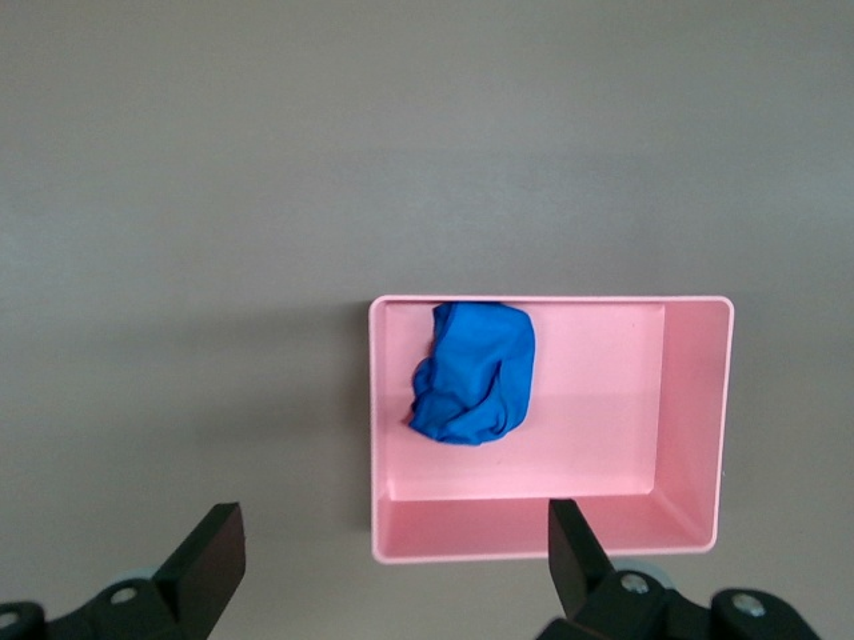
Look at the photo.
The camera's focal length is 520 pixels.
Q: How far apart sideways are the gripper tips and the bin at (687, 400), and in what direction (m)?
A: Approximately 0.275 m right.
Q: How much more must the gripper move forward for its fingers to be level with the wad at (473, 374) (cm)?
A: Approx. 33.9 cm.
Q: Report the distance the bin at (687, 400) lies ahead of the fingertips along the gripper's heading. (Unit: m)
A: 0.348 m forward.
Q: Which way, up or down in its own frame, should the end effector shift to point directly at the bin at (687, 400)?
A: The gripper should go down.
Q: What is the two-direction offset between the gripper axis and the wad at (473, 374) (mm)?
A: It's 56 mm right and 30 mm down in the gripper's frame.
